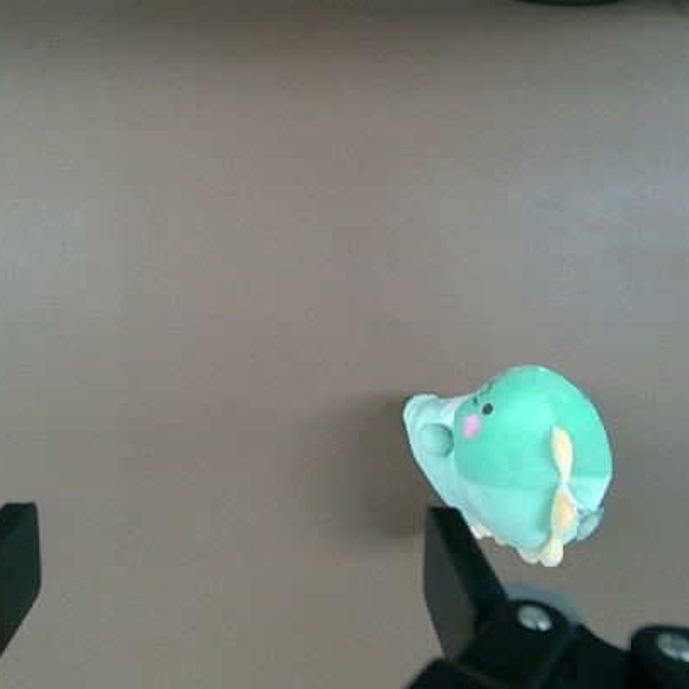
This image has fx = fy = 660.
Do I correct left or right to get aligned with the green plush dinosaur at <519, 458>?
Right
Give the along-axis distance from the fingertip plane to the green plush dinosaur at <519, 458>. Roughly is fine.
252 millimetres
